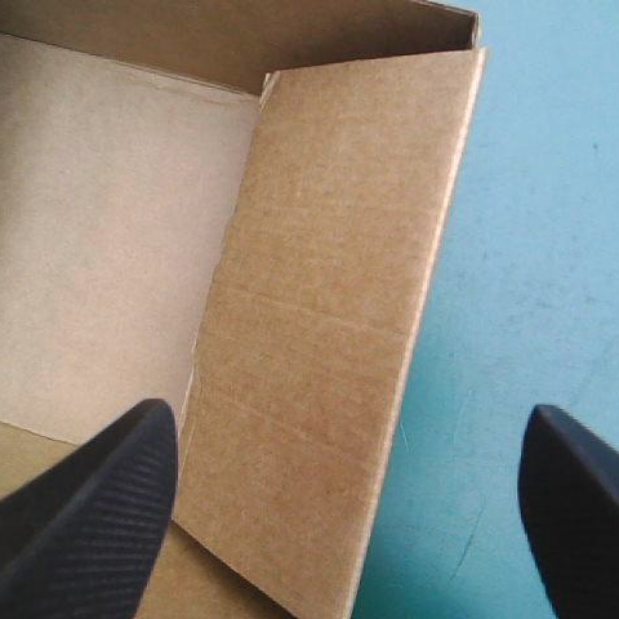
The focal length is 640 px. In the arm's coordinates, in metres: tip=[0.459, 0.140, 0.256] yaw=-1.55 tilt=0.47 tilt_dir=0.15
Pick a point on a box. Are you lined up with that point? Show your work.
Box: at (190, 194)
Going straight down, the gripper lands at: (366, 387)
Error right in the picture ≈ -0.084 m
Error up in the picture ≈ 0.089 m
Picture right, in the arm's axes = (cos(yaw), sin(yaw)) = (cos(-1.55), sin(-1.55)) = (0.021, -1.000)
Picture up, in the arm's axes = (-sin(yaw), cos(yaw)) = (1.000, 0.021)
Move = error right * picture right + error up * picture up = -0.084 * (0.021, -1.000) + 0.089 * (1.000, 0.021) = (0.087, 0.086) m
New position = tip + move = (0.459, 0.140) + (0.087, 0.086) = (0.546, 0.226) m
Distance to move = sqrt(0.087^2 + 0.086^2) = 0.122 m
Lined up (within 0.02 m)? 0.122 >= 0.02, so no
